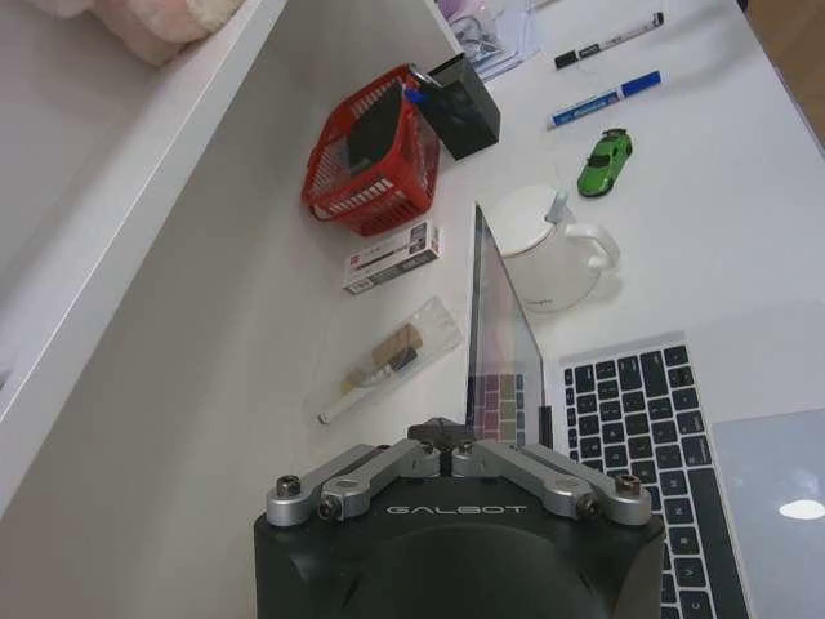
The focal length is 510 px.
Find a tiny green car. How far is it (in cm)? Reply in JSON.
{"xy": [602, 161], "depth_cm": 54.5}
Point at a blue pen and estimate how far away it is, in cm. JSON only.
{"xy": [602, 99], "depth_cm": 62.3}
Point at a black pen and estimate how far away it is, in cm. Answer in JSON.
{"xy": [607, 39], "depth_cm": 69.9}
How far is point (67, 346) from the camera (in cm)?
21.7
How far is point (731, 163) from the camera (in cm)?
47.4
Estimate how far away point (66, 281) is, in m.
0.25
